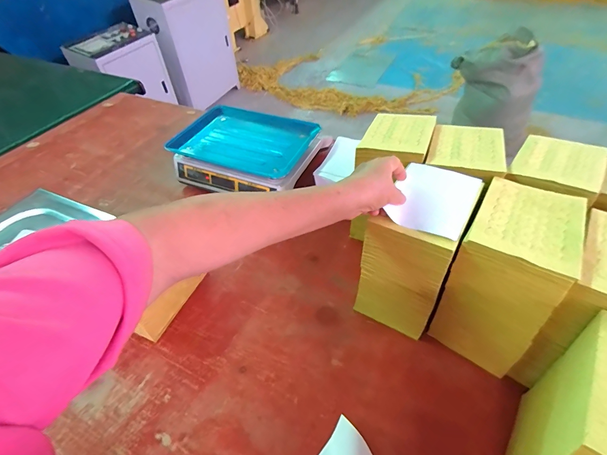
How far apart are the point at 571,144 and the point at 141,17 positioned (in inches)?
101.77

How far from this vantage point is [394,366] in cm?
48.5

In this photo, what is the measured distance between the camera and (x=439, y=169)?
506mm

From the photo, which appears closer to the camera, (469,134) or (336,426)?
(336,426)

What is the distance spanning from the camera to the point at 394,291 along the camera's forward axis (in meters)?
0.492

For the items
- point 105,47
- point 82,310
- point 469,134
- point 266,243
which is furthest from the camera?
point 105,47

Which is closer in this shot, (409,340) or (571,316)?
(571,316)

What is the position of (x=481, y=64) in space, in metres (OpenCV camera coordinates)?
(1.054, -0.960, 1.852)

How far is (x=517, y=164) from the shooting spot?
50.6cm

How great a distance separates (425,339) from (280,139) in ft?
1.845

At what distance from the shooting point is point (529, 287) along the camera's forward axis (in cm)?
37.0

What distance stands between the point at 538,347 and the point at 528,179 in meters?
0.240

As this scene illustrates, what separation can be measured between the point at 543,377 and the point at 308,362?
326 mm

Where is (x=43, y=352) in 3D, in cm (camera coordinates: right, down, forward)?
(-16.0, 7.7, 19.3)

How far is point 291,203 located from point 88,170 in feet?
2.676

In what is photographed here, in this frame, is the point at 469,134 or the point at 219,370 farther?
the point at 469,134

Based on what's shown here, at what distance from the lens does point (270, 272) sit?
2.193 ft

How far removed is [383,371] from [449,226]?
24.4 cm

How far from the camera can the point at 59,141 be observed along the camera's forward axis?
38.83 inches

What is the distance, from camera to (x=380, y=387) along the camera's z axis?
0.467 m

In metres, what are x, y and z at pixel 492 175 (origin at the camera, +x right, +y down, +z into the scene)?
(0.290, -0.080, 0.482)

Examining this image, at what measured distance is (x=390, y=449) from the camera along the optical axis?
423 millimetres

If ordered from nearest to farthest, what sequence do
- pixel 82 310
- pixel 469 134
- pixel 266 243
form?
pixel 82 310 → pixel 266 243 → pixel 469 134
